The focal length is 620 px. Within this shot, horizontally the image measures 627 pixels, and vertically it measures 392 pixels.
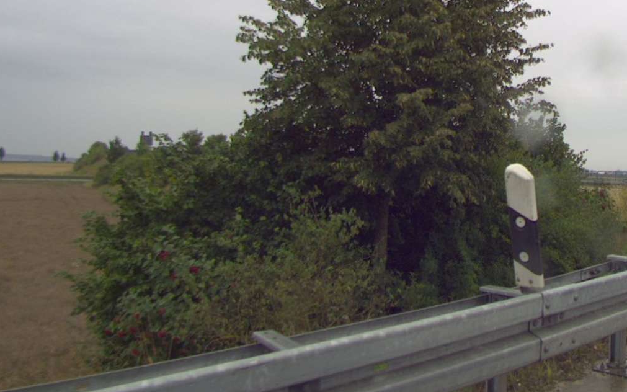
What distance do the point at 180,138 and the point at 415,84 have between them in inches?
187

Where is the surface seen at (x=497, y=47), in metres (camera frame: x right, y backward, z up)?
(2.95, -9.53, 2.31)

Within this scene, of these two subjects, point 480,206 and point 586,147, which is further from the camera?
point 586,147

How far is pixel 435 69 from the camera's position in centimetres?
781

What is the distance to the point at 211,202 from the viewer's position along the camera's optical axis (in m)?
11.8

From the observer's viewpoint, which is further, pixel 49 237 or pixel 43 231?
pixel 43 231

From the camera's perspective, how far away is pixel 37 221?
80271mm

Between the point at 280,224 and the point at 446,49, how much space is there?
11.8 feet

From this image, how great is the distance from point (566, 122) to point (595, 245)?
5181 millimetres

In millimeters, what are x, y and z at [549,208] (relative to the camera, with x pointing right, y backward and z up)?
(4107, -10273, -221)

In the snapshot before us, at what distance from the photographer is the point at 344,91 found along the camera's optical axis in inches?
306

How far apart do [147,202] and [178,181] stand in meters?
0.52

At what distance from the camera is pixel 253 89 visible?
9119 millimetres

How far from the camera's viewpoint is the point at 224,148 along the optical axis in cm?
1076

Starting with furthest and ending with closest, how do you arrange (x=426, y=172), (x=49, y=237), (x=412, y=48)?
(x=49, y=237)
(x=412, y=48)
(x=426, y=172)

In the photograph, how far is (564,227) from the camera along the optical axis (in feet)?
31.1

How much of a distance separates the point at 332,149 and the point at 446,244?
241cm

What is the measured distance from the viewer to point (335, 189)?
8783 mm

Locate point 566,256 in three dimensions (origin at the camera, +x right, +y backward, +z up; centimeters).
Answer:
(419, -979, -99)

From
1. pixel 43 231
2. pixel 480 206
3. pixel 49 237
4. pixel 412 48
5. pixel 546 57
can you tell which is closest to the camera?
pixel 412 48

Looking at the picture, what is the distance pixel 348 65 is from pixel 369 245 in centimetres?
241

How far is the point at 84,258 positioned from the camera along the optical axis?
10.9 m

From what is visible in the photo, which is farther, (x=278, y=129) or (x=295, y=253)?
(x=278, y=129)
